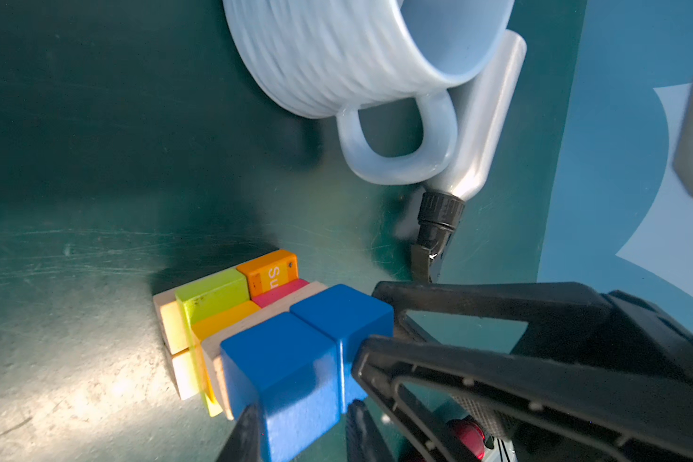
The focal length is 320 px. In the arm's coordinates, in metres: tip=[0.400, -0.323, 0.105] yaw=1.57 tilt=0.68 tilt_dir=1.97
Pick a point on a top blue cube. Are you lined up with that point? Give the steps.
Top blue cube: pixel (351, 317)
Where the gripper would land if it went straight down: (278, 397)
Gap right in the picture ≈ 0.039 m
Gap up in the picture ≈ 0.012 m
Picture right, in the arm's axes = (cos(yaw), sin(yaw)) = (cos(1.57), sin(1.57)) = (0.001, 1.000)
Picture up, in the arm's axes = (-sin(yaw), cos(yaw)) = (-1.000, 0.001)
Move = gap right × picture right + gap up × picture up = 0.039 × (0.001, 1.000) + 0.012 × (-1.000, 0.001) = (-0.012, 0.039) m
Goal = tip + move = (0.400, -0.323) + (-0.012, 0.039) = (0.388, -0.284) m
Length of the move = √((-0.012)² + 0.039²) = 0.041 m
Lined up (within 0.02 m)? 0.041 ≥ 0.02, so no
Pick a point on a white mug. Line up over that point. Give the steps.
White mug: pixel (335, 54)
Where the gripper would land if it went straight down: (278, 397)
Gap right in the picture ≈ 0.036 m
Gap up in the picture ≈ 0.104 m
Picture right, in the arm's axes = (cos(yaw), sin(yaw)) = (cos(1.57), sin(1.57)) = (0.001, 1.000)
Picture up, in the arm's axes = (-sin(yaw), cos(yaw)) = (-1.000, 0.001)
Move = gap right × picture right + gap up × picture up = 0.036 × (0.001, 1.000) + 0.104 × (-1.000, 0.001) = (-0.104, 0.036) m
Goal = tip + move = (0.400, -0.323) + (-0.104, 0.036) = (0.296, -0.287) m
Length of the move = √((-0.104)² + 0.036²) = 0.110 m
Already lined up (within 0.02 m)? 0.110 ≥ 0.02, so no
